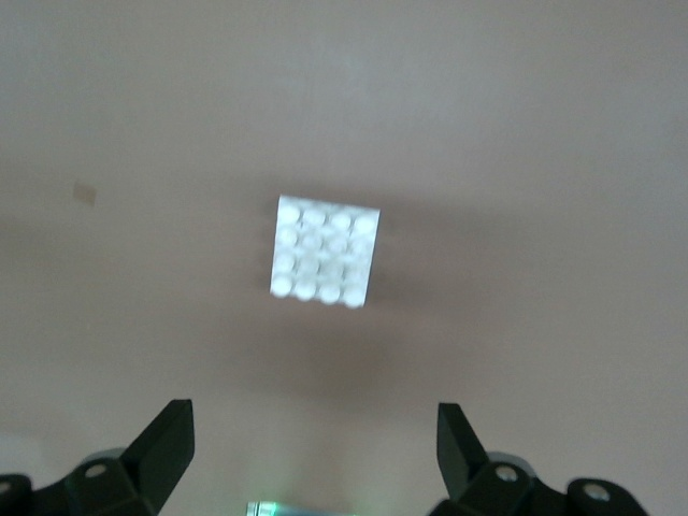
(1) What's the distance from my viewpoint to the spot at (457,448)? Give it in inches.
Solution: 4.7 inches.
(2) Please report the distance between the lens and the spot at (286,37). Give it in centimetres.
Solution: 47.2 centimetres.
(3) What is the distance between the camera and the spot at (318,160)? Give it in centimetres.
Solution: 51.1 centimetres.
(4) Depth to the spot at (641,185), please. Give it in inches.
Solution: 19.6 inches.
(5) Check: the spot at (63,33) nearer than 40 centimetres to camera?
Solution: No.
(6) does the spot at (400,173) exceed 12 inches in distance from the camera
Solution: Yes.
